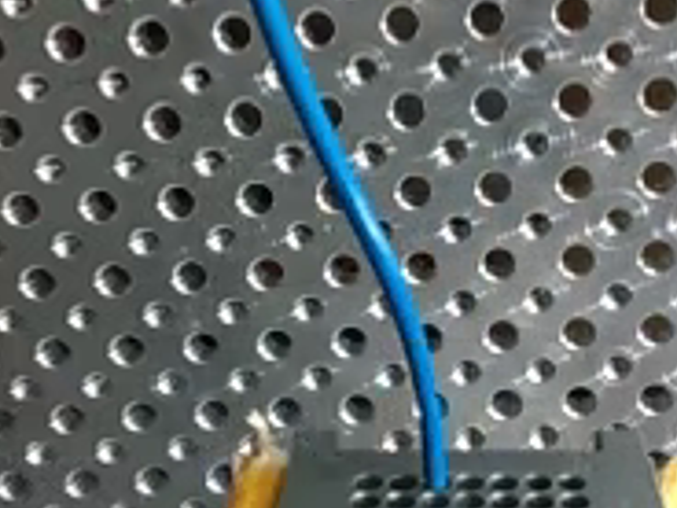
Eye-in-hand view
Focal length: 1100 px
What is the depth value of the spot at pixel (461, 108)? Report lengths in cm. Tell me briefly.

Approximately 26.8 centimeters.

What distance is there between the spot at pixel (502, 53) and the spot at pixel (461, 108)? Report lengths in cm. Tell me briefly.

Roughly 1.6 centimeters.

Please tell me the depth of the spot at pixel (645, 93) as seen from the camera. Report lengths in cm. Tell me briefly.

Looks like 26.2 centimeters.

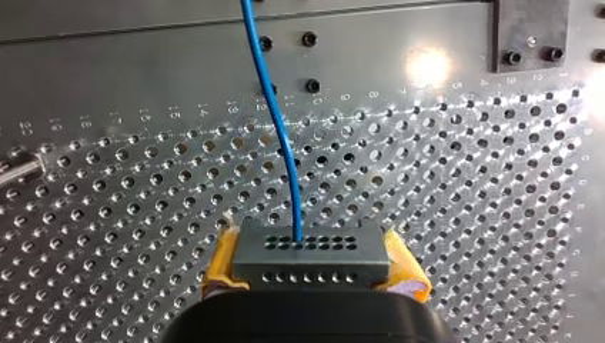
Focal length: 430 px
What is the depth value of the spot at pixel (574, 129)? Report lengths in cm. Tell me briefly.

Approximately 32.5 centimeters.

What distance is there between the spot at pixel (311, 57) and the spot at pixel (430, 219)? Report lengths in cm. Tell me briefly.

Roughly 15.3 centimeters.

Please tell me the depth of the spot at pixel (393, 173) as seen from the camera. Report lengths in cm. Tell me briefly.

Looks like 32.2 centimeters.

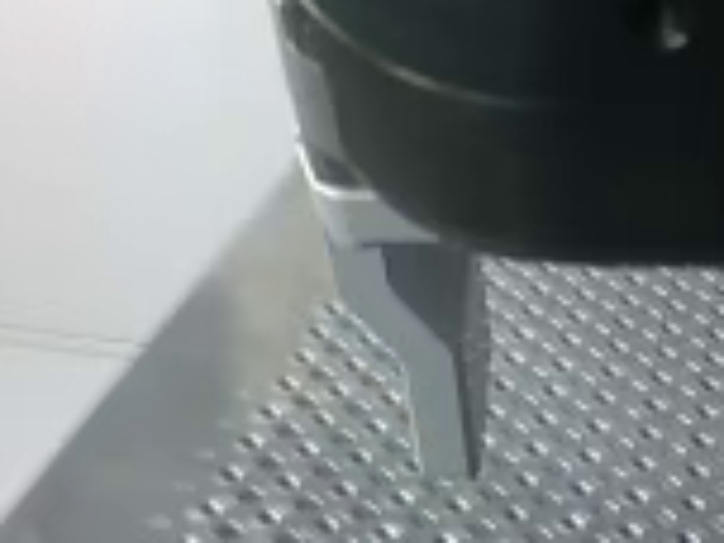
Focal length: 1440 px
What is the depth value of the spot at pixel (621, 307)? Report lengths in cm. Tell me briefly.

Approximately 61.6 centimeters.

What distance is there between the spot at pixel (26, 502) and the spot at pixel (559, 483)? Report lengths in cm. Tell me briefly.

Roughly 17.9 centimeters.

Please tell me the depth of the spot at pixel (64, 302) as seen from the camera. Report lengths in cm. Tell me briefly.

Looks like 188.2 centimeters.

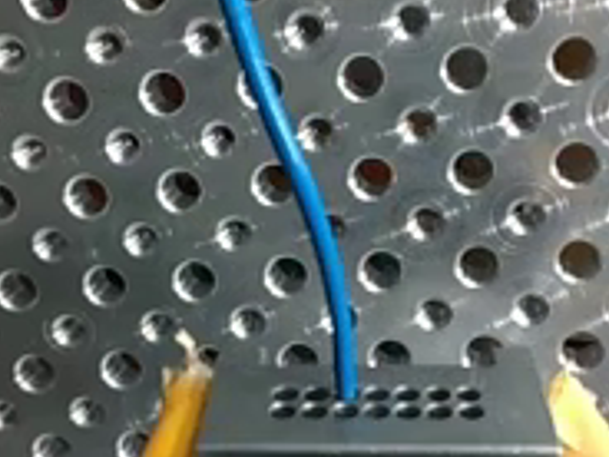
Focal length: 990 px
What is the depth value of the spot at pixel (279, 263)? Report lengths in cm. Tell me briefly.

Approximately 21.4 centimeters.

What distance is there between the spot at pixel (54, 428) and the spot at pixel (279, 263)? Report lengths in cm. Tell me briefly.

Roughly 6.7 centimeters.

Please tell me the depth of the spot at pixel (24, 250) as seen from the camera. Report lengths in cm. Tell me briefly.

Looks like 21.7 centimeters.

